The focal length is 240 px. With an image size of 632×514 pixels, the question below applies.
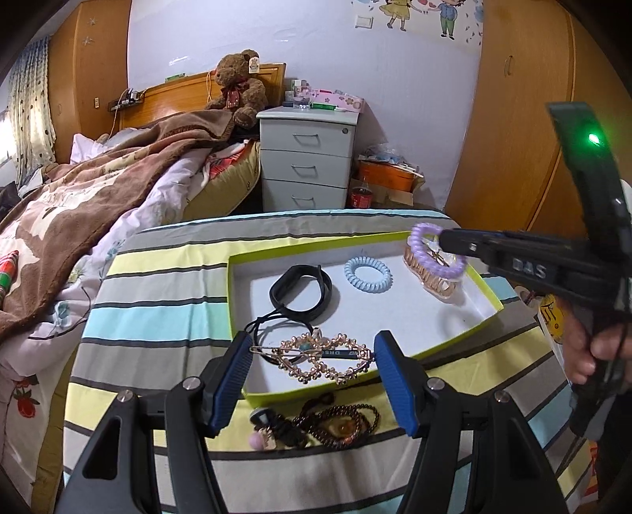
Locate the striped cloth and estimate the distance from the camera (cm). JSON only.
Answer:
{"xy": [158, 316], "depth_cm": 21.4}

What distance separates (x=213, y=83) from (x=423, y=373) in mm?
1650

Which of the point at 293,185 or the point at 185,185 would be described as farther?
the point at 293,185

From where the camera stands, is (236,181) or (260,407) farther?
(236,181)

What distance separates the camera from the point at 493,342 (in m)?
0.21

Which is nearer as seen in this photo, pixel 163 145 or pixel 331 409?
pixel 331 409

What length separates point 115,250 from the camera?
378mm

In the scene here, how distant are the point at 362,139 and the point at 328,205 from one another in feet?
1.71

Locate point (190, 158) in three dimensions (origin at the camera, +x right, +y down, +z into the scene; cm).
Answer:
(-40.5, -37.7, 66.9)

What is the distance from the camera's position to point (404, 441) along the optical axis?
0.15 meters

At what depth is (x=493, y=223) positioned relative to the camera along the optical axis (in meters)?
0.72

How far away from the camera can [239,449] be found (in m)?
0.14

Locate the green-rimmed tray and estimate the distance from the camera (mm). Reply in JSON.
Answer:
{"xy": [488, 293], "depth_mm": 231}

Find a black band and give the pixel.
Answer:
(302, 293)

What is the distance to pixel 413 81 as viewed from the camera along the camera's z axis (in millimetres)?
921

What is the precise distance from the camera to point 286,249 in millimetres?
258

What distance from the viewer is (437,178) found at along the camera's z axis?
1.25 meters

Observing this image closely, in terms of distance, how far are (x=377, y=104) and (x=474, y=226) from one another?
814 mm

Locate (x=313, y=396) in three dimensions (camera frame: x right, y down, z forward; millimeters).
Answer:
(0, 94, 167)

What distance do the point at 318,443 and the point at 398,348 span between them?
11.2cm

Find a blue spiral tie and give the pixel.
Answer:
(367, 274)

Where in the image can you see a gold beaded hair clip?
(316,356)
